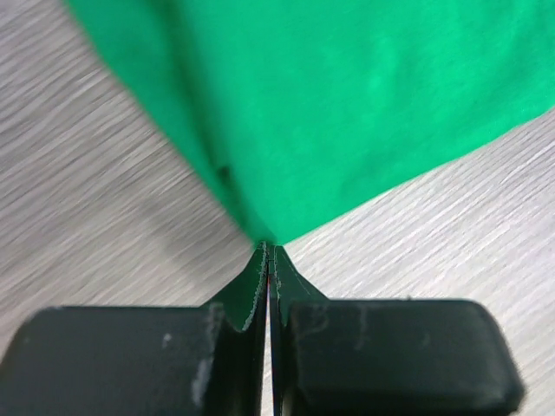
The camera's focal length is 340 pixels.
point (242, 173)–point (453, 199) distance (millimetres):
114
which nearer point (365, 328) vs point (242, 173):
point (365, 328)
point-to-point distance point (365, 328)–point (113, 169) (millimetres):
134
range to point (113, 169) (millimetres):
139
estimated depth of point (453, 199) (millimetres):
178
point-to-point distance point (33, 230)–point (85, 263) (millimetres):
24
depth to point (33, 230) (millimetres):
139
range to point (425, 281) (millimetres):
189
